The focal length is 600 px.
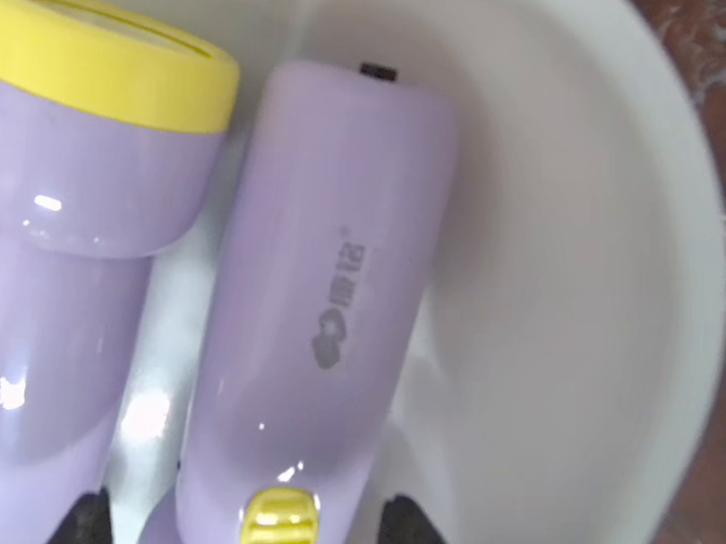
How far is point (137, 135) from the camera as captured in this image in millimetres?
82

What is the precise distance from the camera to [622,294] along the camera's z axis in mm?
84

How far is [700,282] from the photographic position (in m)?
0.077

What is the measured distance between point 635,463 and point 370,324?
3.8 cm

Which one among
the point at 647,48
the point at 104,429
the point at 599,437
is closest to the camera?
the point at 647,48

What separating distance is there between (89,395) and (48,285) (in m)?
0.022

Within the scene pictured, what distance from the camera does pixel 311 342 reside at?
101 millimetres

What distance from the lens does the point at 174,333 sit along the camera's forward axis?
13.7 cm

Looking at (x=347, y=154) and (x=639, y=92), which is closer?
(x=639, y=92)

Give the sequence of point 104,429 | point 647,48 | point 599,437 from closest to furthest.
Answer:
point 647,48, point 599,437, point 104,429

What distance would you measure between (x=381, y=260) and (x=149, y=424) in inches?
3.10

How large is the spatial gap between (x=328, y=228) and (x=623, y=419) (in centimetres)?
4.5

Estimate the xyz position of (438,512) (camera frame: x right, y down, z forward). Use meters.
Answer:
(0.011, 0.037, 0.115)

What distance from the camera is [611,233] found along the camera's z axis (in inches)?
3.25

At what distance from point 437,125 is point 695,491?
121 mm

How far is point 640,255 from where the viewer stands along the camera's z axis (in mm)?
80

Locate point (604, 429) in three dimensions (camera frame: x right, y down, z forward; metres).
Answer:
(0.029, 0.017, 0.087)

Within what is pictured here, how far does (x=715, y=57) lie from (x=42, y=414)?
14.8cm

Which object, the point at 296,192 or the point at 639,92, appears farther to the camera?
the point at 296,192

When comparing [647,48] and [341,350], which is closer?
[647,48]

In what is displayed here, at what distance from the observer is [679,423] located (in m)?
0.082

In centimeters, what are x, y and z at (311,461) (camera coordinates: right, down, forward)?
(-1.0, 2.9, 10.6)

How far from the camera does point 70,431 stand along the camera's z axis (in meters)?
0.106
